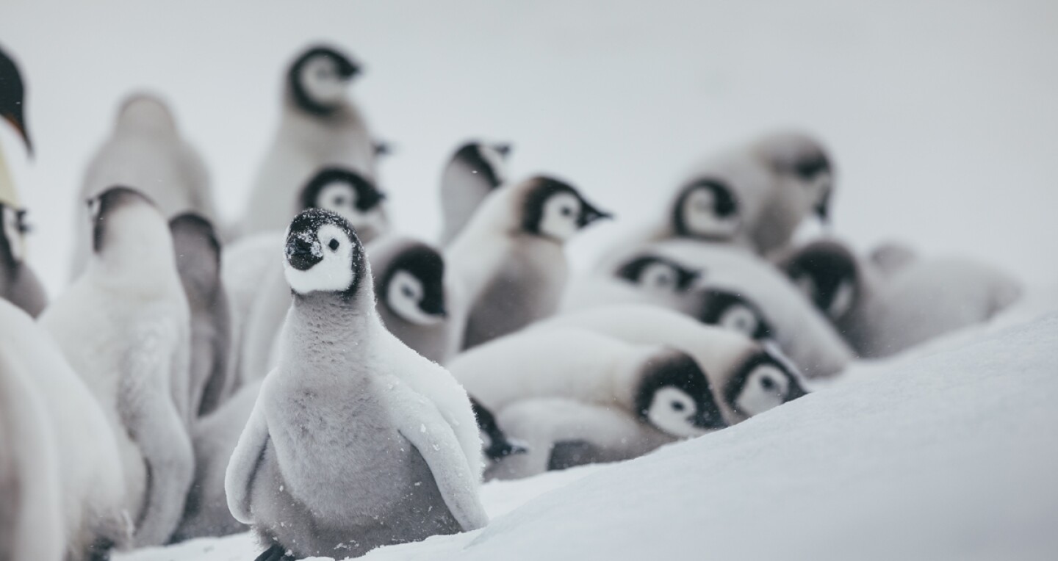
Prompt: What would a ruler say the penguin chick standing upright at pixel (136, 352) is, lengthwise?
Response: 0.42 metres

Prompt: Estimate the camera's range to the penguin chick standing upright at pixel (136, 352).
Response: 1.88 metres

